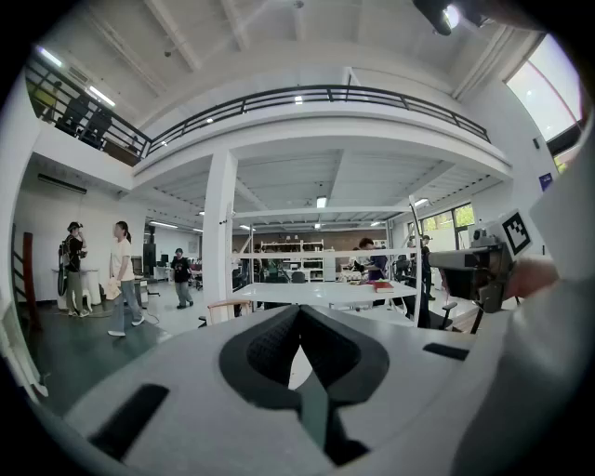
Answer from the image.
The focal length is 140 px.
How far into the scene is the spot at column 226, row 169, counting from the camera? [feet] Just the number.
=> 4.6
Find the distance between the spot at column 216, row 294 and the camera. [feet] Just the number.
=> 4.0
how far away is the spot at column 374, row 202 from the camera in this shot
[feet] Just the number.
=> 12.1
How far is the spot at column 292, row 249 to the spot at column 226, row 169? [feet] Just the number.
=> 13.1
